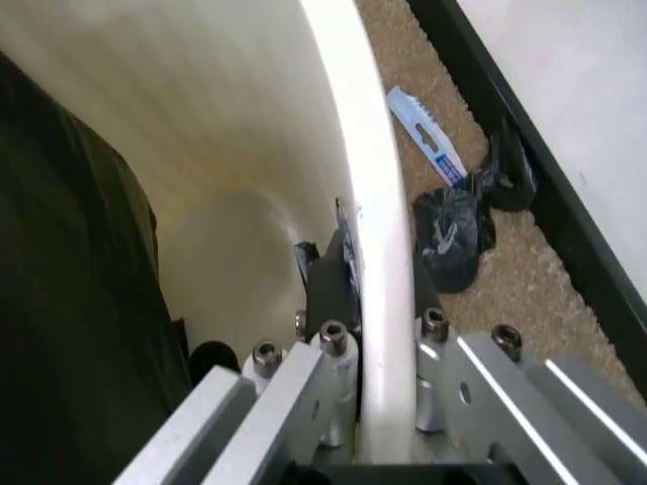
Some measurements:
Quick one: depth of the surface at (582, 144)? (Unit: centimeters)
24 centimeters

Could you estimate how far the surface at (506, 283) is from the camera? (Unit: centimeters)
32 centimeters

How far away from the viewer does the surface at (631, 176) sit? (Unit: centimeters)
22 centimeters

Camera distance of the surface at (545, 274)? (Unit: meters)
0.31 meters

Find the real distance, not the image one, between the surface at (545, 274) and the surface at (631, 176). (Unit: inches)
4 inches

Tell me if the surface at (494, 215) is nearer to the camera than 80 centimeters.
yes

